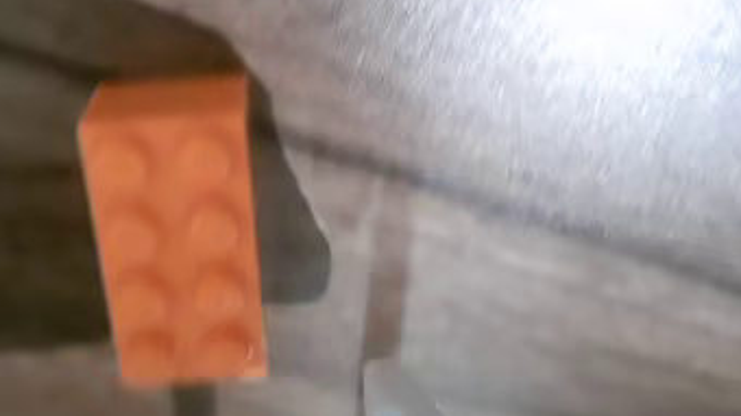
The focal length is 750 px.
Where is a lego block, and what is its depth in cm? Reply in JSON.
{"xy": [164, 144], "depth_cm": 9.1}
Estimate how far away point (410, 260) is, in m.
0.11
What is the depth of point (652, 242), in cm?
11.1
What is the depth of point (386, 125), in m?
0.10
